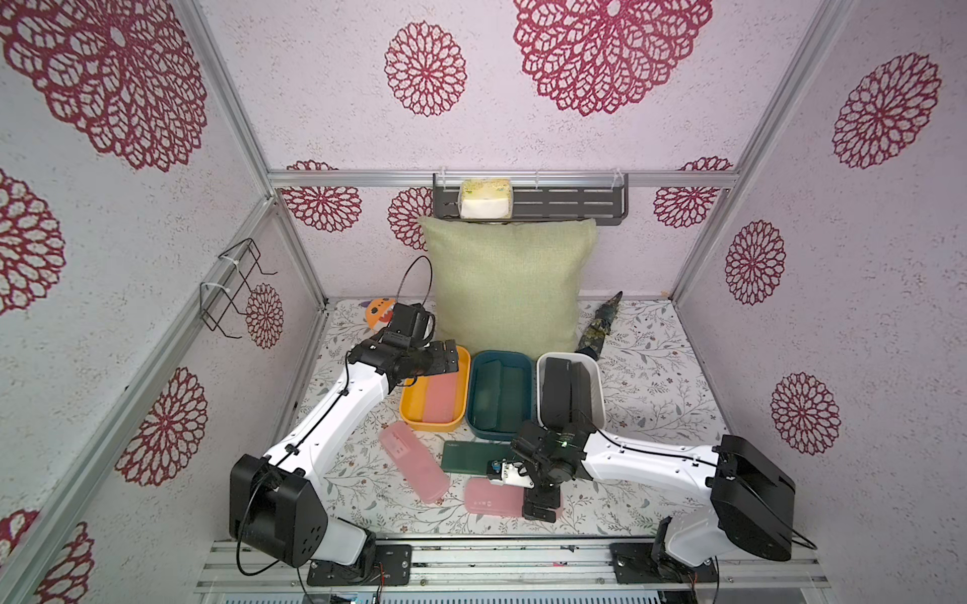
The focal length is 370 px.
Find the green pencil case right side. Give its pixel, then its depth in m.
(487, 373), 1.024 m
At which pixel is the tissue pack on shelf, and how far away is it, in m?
(480, 198), 0.921 m
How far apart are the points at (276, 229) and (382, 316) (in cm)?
36.7
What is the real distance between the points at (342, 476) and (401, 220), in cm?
69.0
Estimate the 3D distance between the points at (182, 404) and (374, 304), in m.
0.522
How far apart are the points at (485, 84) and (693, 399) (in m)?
0.930
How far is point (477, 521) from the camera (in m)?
0.812
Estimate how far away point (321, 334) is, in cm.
117.0
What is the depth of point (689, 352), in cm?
110.6
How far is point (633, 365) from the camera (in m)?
1.076
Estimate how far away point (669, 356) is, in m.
1.100
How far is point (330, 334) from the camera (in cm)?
114.9
